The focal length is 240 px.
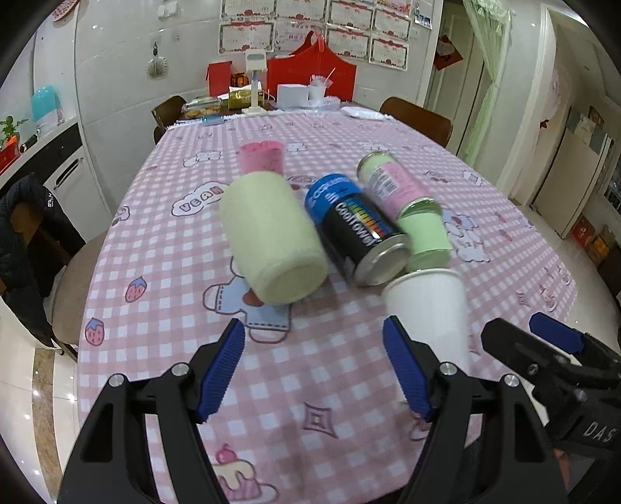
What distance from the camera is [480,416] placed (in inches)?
5.36

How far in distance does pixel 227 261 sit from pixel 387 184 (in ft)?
0.658

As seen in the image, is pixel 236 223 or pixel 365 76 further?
pixel 365 76

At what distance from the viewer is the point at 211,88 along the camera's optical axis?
789 millimetres

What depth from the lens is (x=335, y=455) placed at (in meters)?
0.123

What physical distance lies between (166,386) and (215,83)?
1.155 meters

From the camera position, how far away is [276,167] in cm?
29.4

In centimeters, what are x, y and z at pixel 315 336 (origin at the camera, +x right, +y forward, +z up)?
(0.2, 18.8, -6.3)

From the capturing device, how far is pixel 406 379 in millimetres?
80

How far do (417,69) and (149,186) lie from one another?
5.425ft

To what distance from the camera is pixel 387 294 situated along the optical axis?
0.583 feet

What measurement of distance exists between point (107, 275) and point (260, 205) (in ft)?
0.660

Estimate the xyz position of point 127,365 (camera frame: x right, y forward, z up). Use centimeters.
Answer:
(-15.7, 14.2, -9.0)

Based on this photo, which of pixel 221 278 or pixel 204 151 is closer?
pixel 221 278

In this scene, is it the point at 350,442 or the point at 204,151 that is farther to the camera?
the point at 204,151

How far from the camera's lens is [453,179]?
450mm

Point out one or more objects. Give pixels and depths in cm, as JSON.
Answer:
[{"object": "white cup", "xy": [431, 310], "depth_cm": 14.8}]

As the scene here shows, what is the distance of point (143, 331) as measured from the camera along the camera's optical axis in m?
0.167
